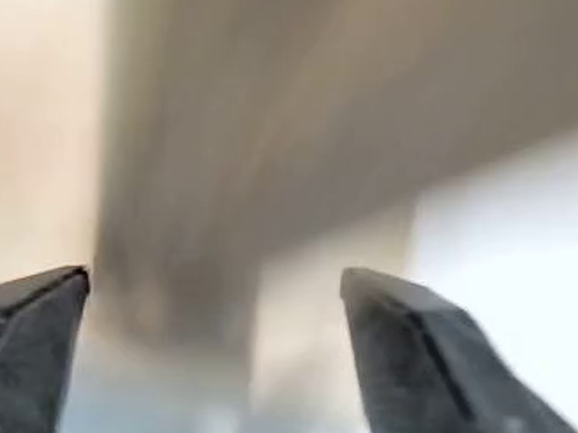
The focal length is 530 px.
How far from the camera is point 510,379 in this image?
2.67 inches

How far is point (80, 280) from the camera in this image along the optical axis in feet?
0.30

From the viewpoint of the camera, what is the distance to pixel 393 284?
0.280ft

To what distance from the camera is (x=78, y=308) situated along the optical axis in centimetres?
9.0
